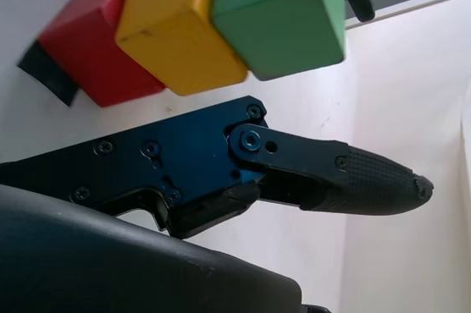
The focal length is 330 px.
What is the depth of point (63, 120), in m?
0.176
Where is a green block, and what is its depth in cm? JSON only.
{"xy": [282, 36], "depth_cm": 15.0}
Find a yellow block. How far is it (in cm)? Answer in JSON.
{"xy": [168, 34], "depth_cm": 14.8}
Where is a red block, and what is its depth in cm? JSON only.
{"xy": [77, 39], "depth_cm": 16.1}
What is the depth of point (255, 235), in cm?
36.1
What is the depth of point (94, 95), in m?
0.189
